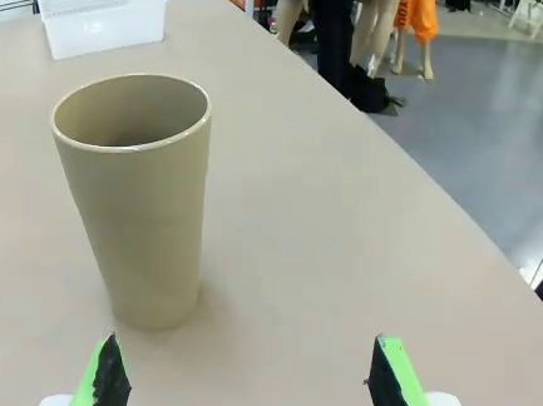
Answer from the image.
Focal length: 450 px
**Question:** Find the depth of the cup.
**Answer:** 21.9 cm

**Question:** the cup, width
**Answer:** 7.4 cm

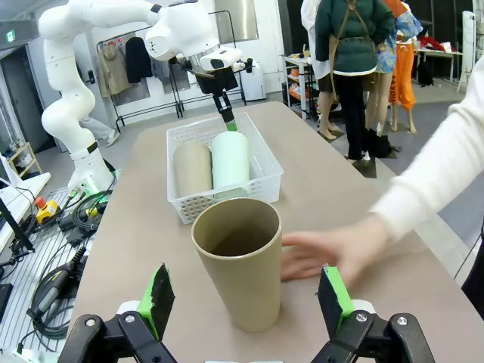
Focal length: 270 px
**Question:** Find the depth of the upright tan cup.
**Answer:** 22.5 cm

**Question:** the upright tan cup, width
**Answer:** 7.3 cm

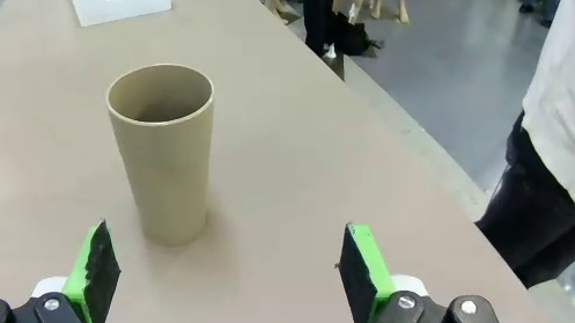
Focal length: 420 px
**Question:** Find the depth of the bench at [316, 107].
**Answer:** 57.6 cm

